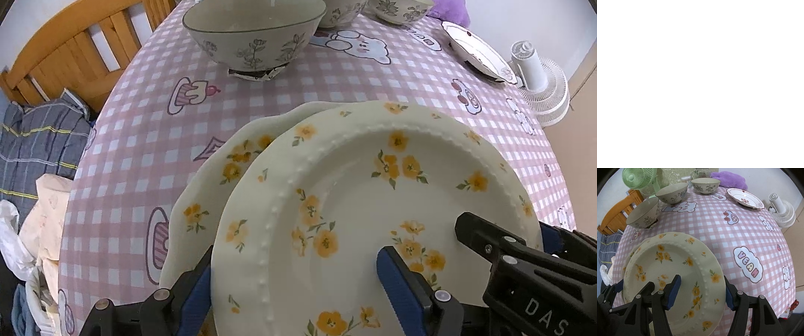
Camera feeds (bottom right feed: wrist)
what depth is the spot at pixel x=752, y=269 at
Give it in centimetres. 15.0 centimetres.
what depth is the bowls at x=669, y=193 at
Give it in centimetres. 17.6 centimetres.
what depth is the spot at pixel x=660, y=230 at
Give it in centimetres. 20.5 centimetres.
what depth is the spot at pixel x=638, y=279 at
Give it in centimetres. 12.8 centimetres.
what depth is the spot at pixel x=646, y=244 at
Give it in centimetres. 13.5 centimetres.
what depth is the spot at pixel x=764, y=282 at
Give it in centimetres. 13.6 centimetres.
